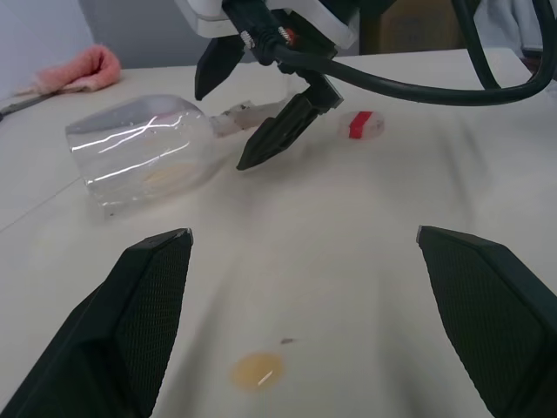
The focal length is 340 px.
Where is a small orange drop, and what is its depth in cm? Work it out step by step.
Position in the image: (257, 370)
Opposite edges: (231, 371), (283, 371)
Span in the image = 283 − 231 = 52 px
Actual span ≈ 2.1 cm
Distance from the camera = focal length × actual span ÷ span in the image = 340 × 2.1 ÷ 52 = 13.7 cm
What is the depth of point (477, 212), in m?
0.21
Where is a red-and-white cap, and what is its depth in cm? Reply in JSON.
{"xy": [360, 125], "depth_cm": 29.8}
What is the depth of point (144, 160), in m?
0.23
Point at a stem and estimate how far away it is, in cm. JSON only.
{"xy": [232, 116], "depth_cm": 30.0}
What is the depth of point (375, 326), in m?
0.15
